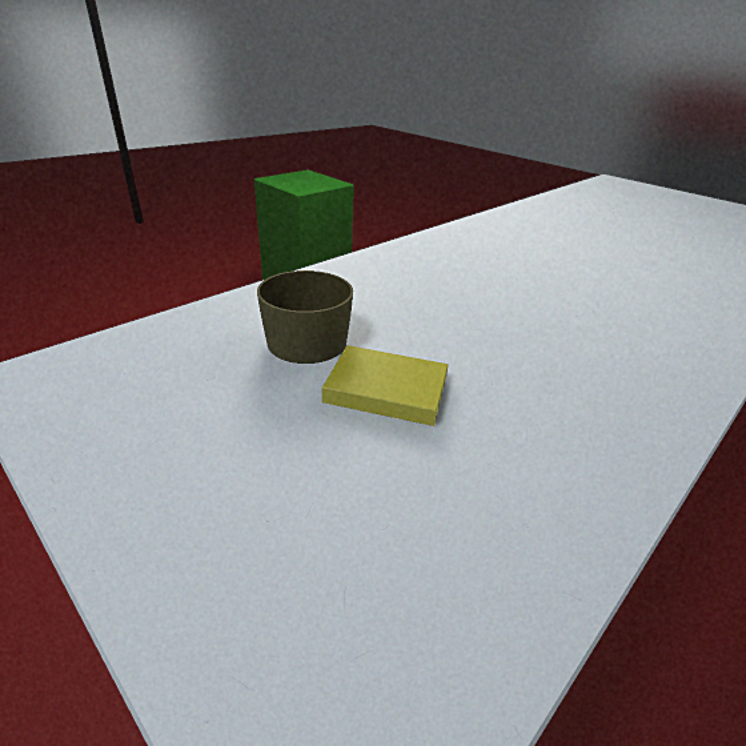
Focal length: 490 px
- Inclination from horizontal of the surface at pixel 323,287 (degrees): 85
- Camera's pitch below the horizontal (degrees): 35
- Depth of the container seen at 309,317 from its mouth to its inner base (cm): 5.9
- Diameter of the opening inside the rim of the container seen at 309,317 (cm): 9.1
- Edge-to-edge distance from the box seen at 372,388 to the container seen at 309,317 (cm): 0.9
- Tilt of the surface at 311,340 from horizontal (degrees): 84
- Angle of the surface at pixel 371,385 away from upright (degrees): 90
